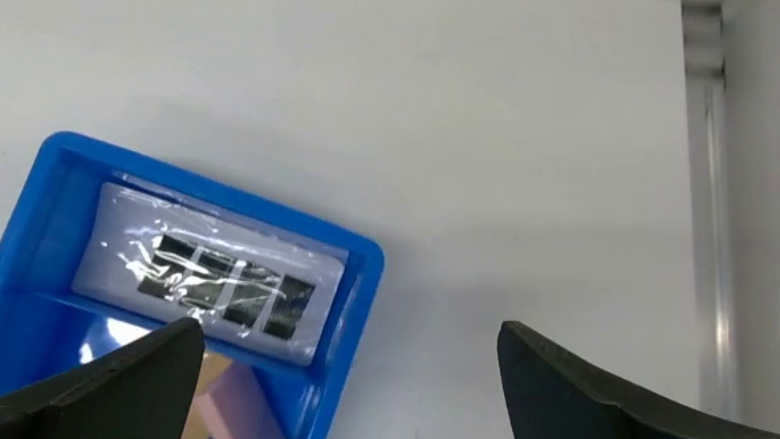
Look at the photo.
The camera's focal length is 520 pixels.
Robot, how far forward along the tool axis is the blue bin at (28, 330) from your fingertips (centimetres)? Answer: 8.8 centimetres
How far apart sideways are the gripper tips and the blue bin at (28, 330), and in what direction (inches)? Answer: Left 7.9 inches
